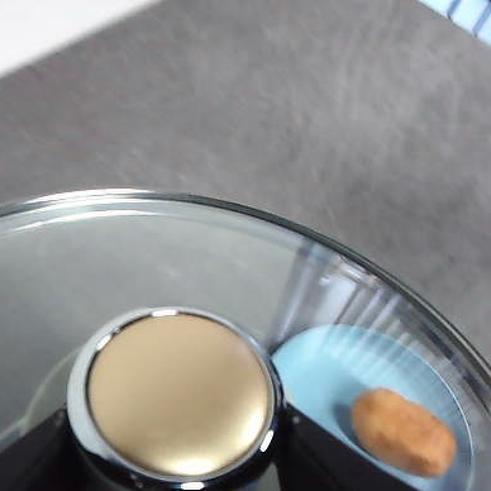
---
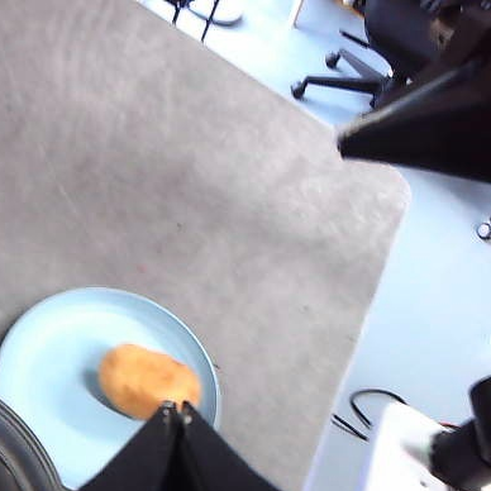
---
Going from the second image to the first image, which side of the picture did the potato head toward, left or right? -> Right
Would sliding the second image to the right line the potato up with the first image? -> Yes
